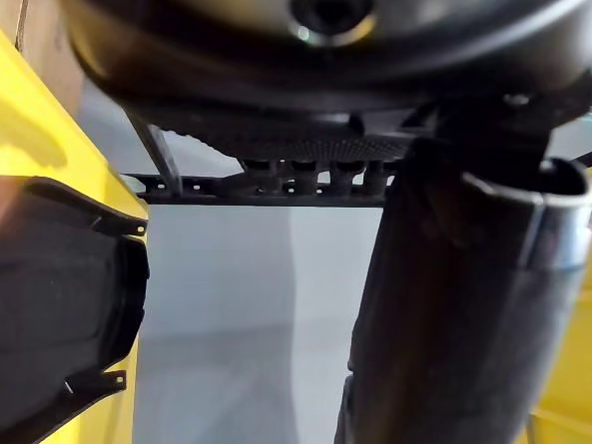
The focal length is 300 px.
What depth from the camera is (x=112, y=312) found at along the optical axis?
318mm

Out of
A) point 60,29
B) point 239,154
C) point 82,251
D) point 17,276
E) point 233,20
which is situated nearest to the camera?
point 233,20

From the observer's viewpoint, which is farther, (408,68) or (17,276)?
(17,276)

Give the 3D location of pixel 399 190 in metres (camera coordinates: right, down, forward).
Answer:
(0.020, -0.006, 0.057)

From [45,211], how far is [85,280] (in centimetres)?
6.9

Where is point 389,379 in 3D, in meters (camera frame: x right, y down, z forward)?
(0.020, 0.033, 0.060)

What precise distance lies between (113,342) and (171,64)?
1.098ft

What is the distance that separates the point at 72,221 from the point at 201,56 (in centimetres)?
26.0

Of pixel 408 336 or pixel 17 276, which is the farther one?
pixel 17 276

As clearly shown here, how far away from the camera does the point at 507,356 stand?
4.8 cm

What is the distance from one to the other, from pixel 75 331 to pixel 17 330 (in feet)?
0.179

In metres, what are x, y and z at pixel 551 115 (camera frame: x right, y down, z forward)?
(0.045, -0.019, 0.051)

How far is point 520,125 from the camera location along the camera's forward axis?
0.051 meters

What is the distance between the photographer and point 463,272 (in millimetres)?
47

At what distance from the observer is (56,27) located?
0.498 meters

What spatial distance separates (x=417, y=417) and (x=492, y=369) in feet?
0.062

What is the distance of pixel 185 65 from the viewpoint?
0.153 feet

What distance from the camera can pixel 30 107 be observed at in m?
0.227

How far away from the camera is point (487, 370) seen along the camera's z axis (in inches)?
1.97

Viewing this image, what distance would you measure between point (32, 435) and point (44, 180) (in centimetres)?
14.7

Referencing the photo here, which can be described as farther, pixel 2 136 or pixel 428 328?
pixel 2 136

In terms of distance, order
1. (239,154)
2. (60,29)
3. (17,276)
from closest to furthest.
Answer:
(239,154) → (17,276) → (60,29)

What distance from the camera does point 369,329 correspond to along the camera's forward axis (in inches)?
2.54
